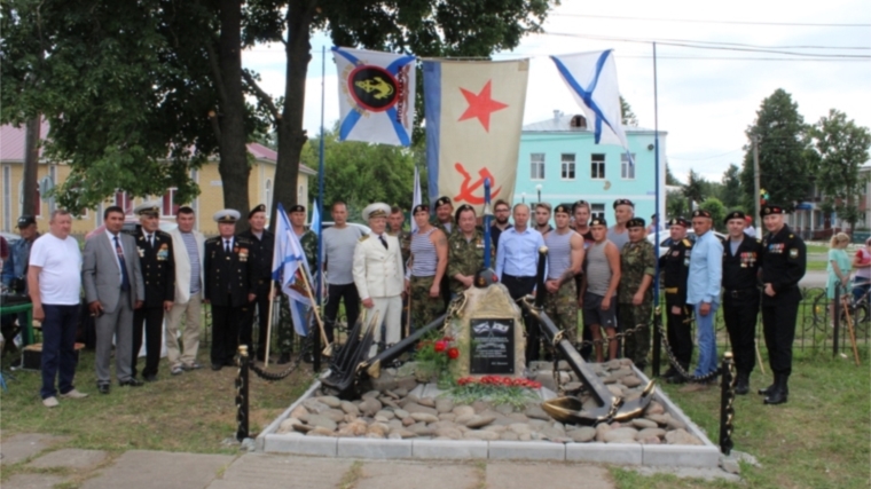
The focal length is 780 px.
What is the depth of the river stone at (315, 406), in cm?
675.0
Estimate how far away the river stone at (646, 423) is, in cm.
636.3
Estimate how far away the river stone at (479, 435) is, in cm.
602.7
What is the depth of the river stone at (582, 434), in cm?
602.3
